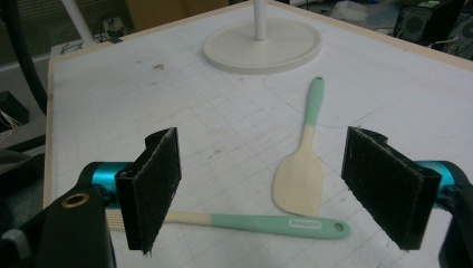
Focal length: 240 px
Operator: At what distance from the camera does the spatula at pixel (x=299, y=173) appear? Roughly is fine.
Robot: 9 inches
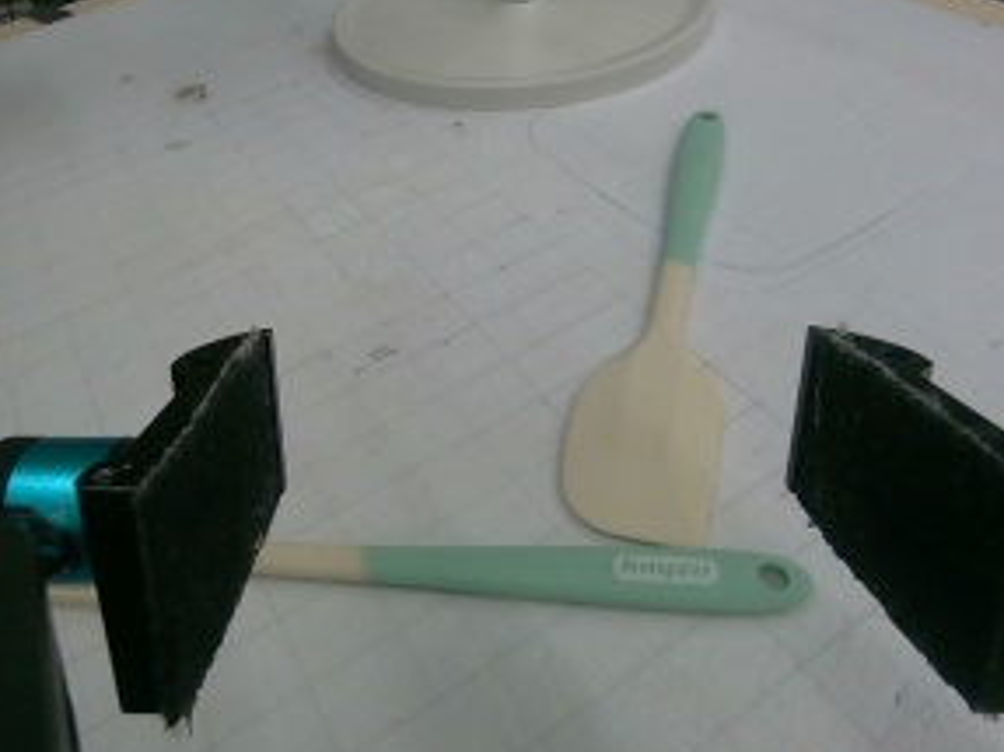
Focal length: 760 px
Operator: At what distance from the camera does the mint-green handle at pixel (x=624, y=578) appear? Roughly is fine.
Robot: 7 inches
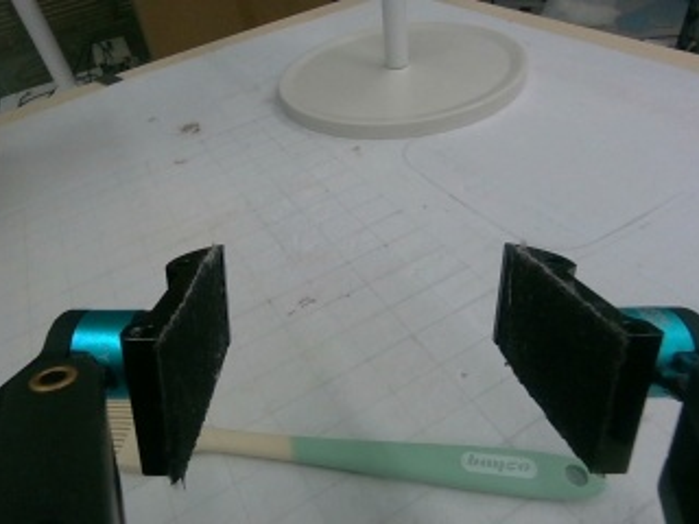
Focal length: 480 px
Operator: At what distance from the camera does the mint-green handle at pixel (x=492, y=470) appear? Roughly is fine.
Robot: 6 inches
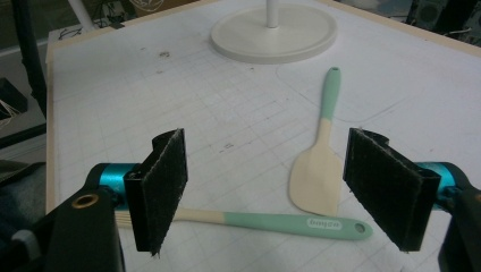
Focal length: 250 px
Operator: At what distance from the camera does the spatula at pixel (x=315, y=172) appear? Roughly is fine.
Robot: 8 inches
